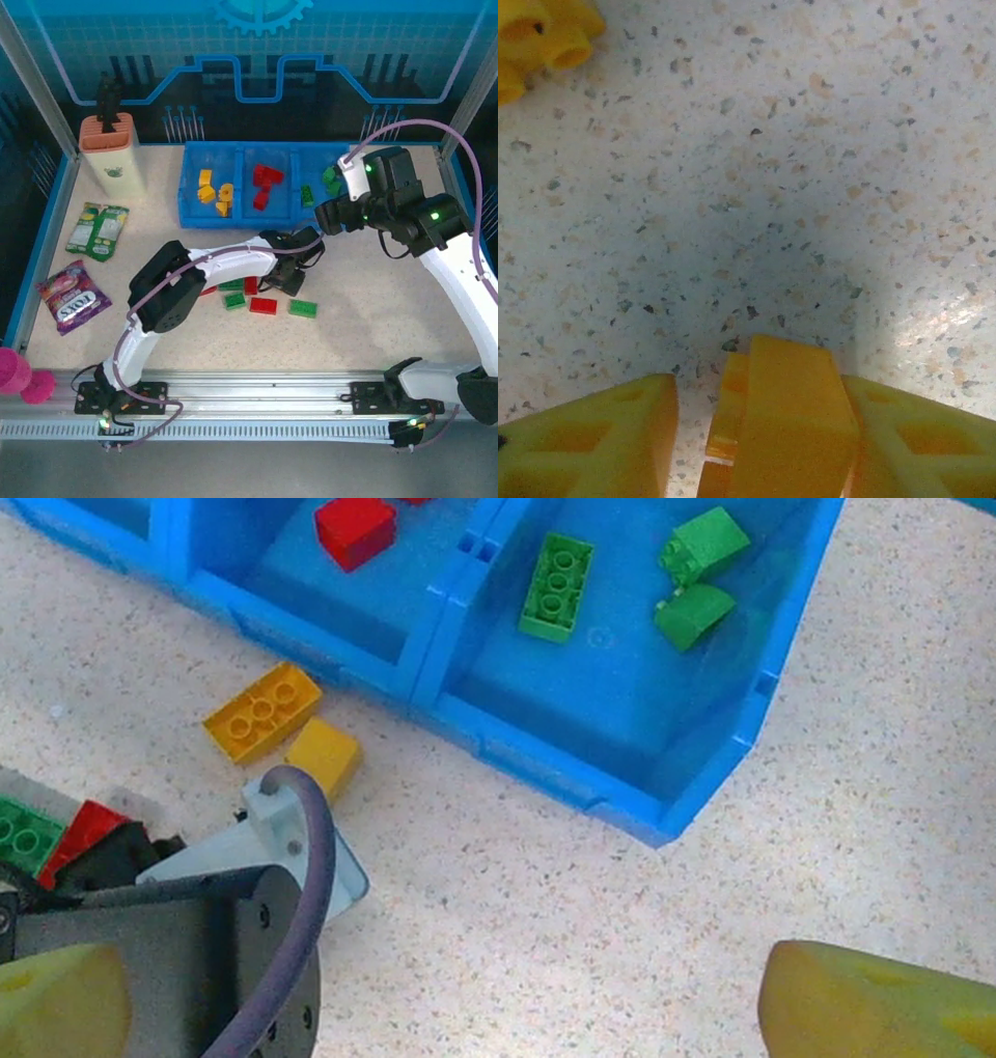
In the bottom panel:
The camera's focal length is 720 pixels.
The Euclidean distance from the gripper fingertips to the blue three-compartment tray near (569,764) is 28.3 cm.
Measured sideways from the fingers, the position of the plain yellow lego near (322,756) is 6.2 cm left.
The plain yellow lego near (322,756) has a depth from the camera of 38.9 cm.
